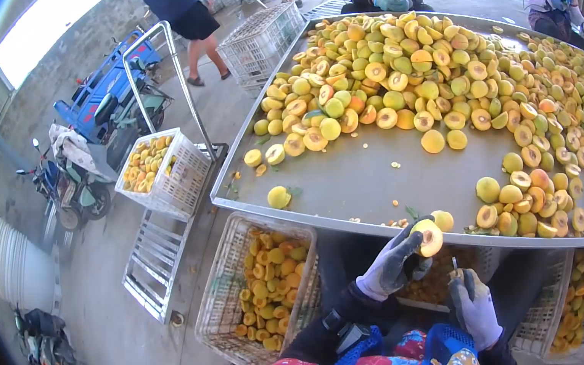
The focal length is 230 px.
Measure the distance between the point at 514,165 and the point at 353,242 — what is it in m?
0.47

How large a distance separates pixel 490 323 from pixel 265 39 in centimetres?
130.4

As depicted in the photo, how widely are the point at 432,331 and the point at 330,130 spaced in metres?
0.57

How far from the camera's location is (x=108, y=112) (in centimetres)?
158.8

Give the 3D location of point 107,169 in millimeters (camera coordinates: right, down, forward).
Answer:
(-1876, -111, 1806)

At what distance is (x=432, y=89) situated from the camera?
0.54 m

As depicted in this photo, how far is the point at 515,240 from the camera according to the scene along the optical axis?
0.30 m

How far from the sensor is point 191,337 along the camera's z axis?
37.58 inches

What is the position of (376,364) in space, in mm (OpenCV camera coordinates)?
(111, 261, 241)

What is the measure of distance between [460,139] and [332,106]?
14.60 inches

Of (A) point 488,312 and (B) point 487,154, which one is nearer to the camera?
(A) point 488,312

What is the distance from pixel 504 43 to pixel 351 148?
946 mm

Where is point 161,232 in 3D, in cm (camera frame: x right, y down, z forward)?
(-78.3, 29.2, 120.9)

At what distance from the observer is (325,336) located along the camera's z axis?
13.32 inches

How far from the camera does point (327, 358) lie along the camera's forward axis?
1.007 feet

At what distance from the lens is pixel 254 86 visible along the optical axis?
50.46 inches

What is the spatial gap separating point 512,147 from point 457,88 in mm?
247

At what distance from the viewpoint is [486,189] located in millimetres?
399

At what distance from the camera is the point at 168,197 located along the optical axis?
939mm
